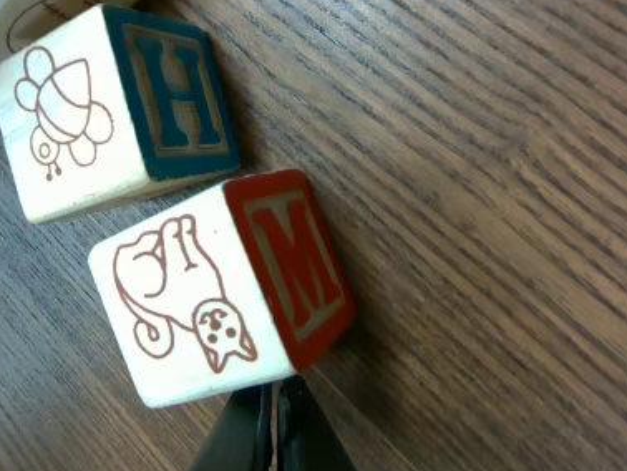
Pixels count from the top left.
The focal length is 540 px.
Operator: Which is nearer to bumping into the bottom border of the picture: the bee cube at <106, 95> or the animal cube at <218, 277>?
A. the animal cube
B. the bee cube
Robot: A
Operator: Which one, the bee cube at <106, 95> or the animal cube at <218, 277>, is not the leftmost of the two?
A. the animal cube
B. the bee cube
Robot: A
Operator: Interpolating halfway from the bee cube at <106, 95> toward the animal cube at <218, 277>, is the new point to the left or right of where you started?
A. right
B. left
Robot: A
